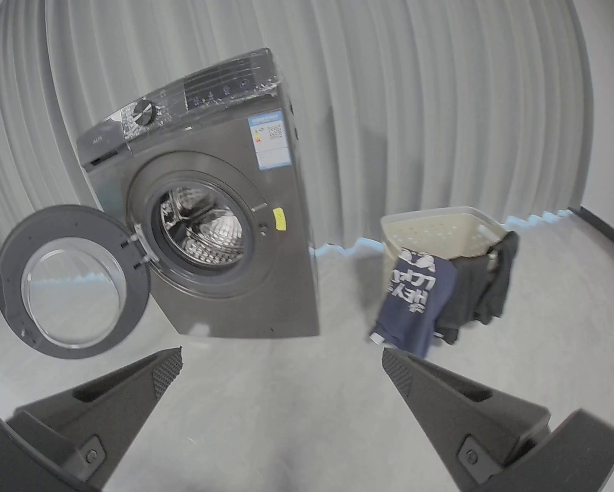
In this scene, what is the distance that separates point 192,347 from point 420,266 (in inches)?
33.75

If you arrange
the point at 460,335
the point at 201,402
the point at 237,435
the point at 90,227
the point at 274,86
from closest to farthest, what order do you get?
the point at 274,86 → the point at 90,227 → the point at 237,435 → the point at 201,402 → the point at 460,335

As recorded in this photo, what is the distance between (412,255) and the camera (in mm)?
510

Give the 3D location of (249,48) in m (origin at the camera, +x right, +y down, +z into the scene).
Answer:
(-0.210, -0.823, 0.683)

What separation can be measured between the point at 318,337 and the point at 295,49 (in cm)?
118.1

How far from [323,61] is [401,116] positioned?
1.404 ft

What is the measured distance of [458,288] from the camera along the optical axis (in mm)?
510

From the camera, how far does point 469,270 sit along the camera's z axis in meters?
0.51

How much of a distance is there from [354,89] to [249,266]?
2.901 ft

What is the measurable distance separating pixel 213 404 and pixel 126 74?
1460 millimetres

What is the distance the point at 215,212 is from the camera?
0.82m

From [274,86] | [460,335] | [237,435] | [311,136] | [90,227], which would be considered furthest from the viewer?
[311,136]

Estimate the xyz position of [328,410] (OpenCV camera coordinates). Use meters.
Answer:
(0.074, 0.468, 0.537)

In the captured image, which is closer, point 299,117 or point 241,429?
point 241,429

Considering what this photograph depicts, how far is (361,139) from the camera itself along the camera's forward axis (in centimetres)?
96.2

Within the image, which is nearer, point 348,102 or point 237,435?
point 237,435

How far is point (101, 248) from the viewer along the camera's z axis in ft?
1.40

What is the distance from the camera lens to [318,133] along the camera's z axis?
3.081ft

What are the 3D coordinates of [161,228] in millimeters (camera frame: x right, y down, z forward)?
(-449, -55, 579)

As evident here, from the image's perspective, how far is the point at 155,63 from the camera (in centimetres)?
65.0

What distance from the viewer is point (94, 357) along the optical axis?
0.67 m

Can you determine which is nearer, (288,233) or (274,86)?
(274,86)

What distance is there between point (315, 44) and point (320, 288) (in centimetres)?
105.9
